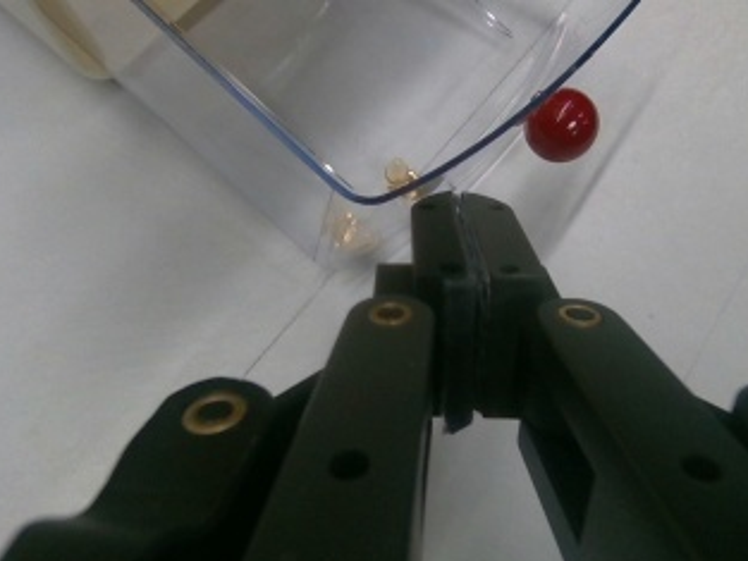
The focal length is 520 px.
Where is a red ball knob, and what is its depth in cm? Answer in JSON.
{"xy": [562, 122], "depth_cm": 12.2}
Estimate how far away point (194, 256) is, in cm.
13.9
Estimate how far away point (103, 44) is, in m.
0.13
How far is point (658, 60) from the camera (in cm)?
17.0
